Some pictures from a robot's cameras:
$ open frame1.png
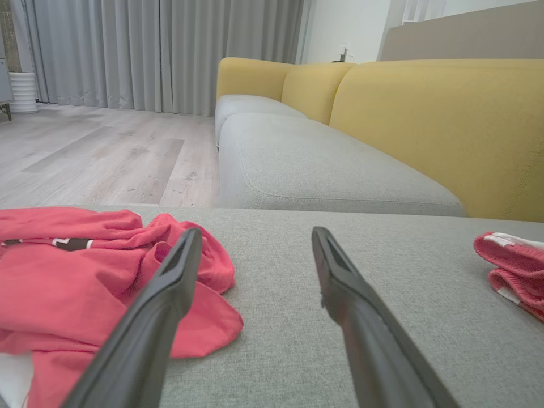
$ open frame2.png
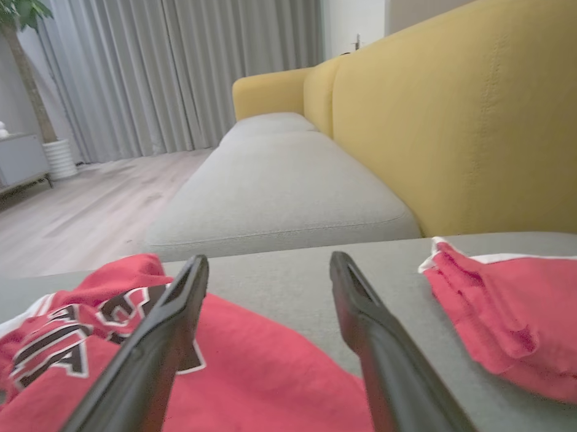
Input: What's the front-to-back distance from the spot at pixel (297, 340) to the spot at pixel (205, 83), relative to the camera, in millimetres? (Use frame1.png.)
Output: about 3117 mm
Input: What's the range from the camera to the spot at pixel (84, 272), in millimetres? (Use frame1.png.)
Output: about 163 mm
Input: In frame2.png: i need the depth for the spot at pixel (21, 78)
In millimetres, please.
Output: about 2625 mm
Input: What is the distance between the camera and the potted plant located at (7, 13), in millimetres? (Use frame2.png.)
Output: about 2322 mm
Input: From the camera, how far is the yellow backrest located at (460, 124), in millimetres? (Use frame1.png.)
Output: about 783 mm
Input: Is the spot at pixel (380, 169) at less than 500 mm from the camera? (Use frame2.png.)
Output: no
